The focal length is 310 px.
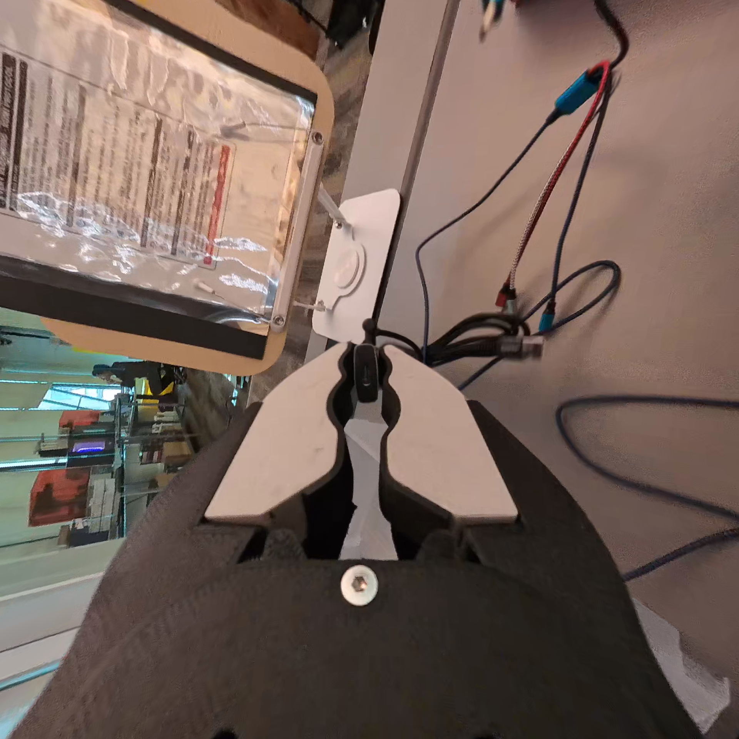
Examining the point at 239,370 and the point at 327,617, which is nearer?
the point at 327,617

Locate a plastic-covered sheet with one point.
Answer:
(160, 180)

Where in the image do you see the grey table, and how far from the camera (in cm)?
[659, 239], 21.3 cm

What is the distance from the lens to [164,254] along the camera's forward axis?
0.315m

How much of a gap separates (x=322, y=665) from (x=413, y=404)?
0.204 ft

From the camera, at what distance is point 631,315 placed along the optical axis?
221 millimetres

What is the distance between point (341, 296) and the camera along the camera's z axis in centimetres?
49.6

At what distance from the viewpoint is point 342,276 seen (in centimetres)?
48.9

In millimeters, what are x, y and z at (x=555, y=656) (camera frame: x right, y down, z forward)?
(26, 39, 43)

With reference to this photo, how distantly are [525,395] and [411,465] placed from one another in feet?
0.769

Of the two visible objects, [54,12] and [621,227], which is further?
[54,12]

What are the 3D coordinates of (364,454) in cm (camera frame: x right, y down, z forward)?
(-0.7, 11.6, 42.4)

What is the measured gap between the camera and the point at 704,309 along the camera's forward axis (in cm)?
19.4

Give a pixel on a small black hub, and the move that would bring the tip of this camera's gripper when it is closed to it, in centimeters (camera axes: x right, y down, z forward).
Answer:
(366, 378), offset (-0.1, 1.3, -2.4)

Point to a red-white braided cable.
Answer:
(537, 208)

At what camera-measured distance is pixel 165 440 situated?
12.864ft

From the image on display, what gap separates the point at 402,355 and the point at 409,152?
1.361 feet

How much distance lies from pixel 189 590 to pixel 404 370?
80 mm

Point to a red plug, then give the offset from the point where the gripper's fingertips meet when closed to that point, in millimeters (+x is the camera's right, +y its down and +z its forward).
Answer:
(505, 296), offset (126, -58, 141)

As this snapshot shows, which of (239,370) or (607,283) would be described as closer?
(607,283)

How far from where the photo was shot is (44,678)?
2053 mm

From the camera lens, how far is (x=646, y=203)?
0.724 feet
